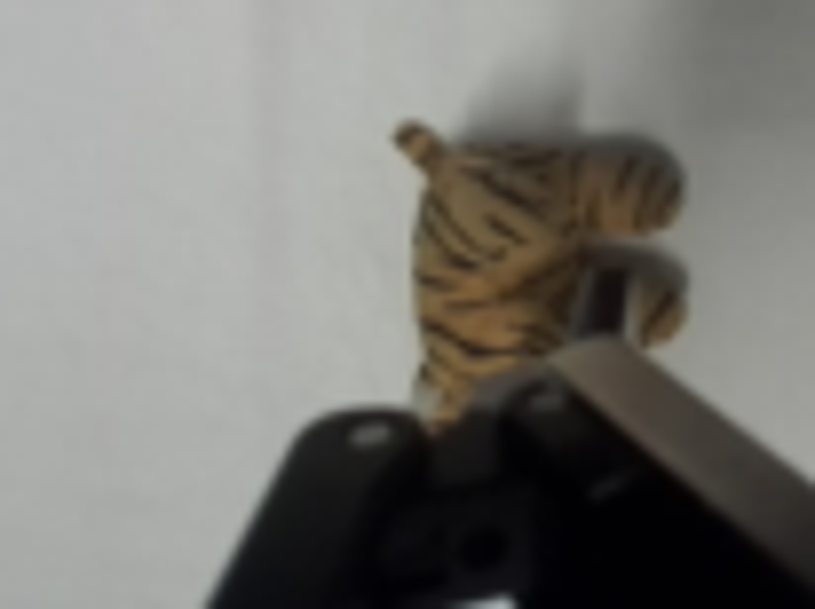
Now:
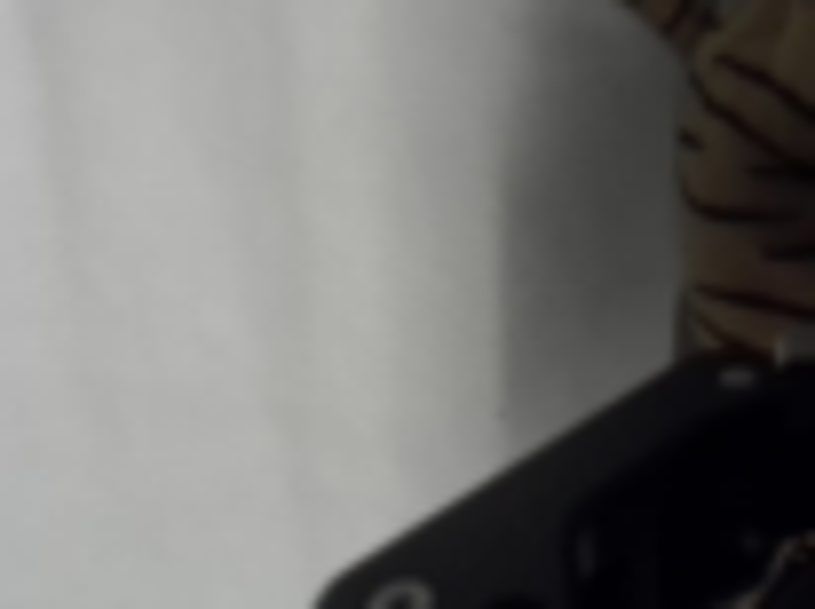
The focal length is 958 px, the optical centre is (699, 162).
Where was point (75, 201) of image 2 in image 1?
[69, 232]
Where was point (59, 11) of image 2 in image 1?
[67, 125]
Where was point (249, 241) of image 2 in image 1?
[171, 261]
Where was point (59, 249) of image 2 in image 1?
[58, 258]
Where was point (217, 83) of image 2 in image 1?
[157, 171]
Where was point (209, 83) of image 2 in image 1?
[152, 171]
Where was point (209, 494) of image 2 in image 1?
[140, 410]
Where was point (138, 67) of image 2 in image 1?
[111, 159]
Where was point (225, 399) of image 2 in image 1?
[153, 353]
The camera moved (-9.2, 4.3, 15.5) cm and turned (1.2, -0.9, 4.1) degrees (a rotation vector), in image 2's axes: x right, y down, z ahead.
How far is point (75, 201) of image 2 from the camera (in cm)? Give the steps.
Match in image 1: (69, 232)
Lens distortion: small
Corrected for the turn = (69, 232) rotated by (-1.2, 0.9, -4.1) degrees = (96, 295)
Disparity in y = 295 - 201 = 94 px
Pixels from centre = 295 - 162 = 133 px
Depth = (focal length * move down - pixels from centre * move ahead) / disparity = (958 * 4.3 - 133 * 15.5) / 94 = (4119.4 - 2061.5) / 94 = 2057.9 / 94 = 21.9 cm
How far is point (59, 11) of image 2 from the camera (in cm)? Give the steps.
Match in image 1: (67, 125)
Lens distortion: small
Corrected for the turn = (67, 125) rotated by (-1.2, 0.9, -4.1) degrees = (88, 190)
Disparity in y = 190 - 11 = 179 px
Pixels from centre = 190 - 162 = 28 px
Depth = (focal length * move down - pixels from centre * move ahead) / disparity = (958 * 4.3 - 28 * 15.5) / 179 = (4119.4 - 434) / 179 = 3685.4 / 179 = 20.6 cm
